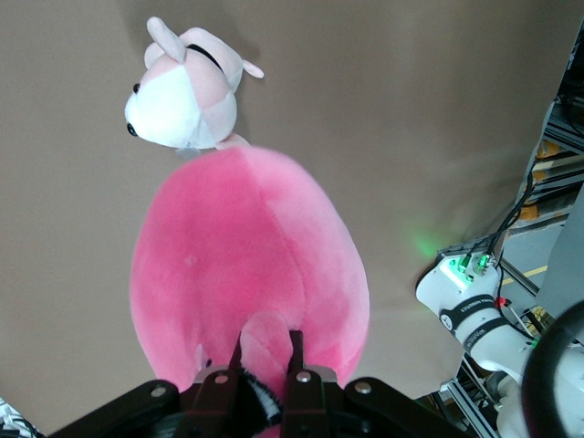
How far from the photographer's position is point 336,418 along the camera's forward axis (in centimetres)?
10.5

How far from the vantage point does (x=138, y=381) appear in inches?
30.45

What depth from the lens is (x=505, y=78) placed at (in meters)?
0.618

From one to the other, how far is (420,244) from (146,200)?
0.576m

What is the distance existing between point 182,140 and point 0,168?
301mm

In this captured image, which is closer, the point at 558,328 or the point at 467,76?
the point at 558,328

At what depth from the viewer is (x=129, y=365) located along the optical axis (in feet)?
2.424

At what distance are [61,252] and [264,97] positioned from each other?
40.1cm

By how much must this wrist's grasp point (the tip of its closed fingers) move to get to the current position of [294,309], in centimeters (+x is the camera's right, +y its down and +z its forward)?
(1.1, -1.8, 0.2)

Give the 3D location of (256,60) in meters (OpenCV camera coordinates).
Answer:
(-0.051, -0.220, 0.485)

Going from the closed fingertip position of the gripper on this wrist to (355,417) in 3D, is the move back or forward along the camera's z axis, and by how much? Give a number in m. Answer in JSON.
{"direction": "back", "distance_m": 0.059}

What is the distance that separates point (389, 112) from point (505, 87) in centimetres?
22.8

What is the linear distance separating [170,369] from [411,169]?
597 mm

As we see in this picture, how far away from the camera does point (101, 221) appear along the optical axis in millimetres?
546

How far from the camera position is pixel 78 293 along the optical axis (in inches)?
23.88

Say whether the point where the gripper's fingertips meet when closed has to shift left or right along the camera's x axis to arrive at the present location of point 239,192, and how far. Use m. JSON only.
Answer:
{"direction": "left", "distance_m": 0.020}

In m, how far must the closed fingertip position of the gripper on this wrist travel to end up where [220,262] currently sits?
0.049

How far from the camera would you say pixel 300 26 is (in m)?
0.478

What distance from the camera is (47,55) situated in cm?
41.3

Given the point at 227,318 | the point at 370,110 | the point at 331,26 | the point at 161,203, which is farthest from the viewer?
the point at 370,110

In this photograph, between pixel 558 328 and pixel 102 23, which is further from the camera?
pixel 102 23

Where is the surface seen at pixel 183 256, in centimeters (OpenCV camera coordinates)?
(-5.6, 1.9, 17.9)

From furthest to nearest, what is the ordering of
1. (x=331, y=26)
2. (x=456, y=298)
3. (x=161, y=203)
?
(x=456, y=298) > (x=331, y=26) > (x=161, y=203)

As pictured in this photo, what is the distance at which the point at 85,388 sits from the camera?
73.9 cm

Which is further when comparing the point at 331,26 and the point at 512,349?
the point at 512,349

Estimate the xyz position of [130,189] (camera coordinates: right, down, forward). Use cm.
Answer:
(-24.7, -4.7, 53.1)

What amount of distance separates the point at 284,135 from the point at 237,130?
2.95 inches
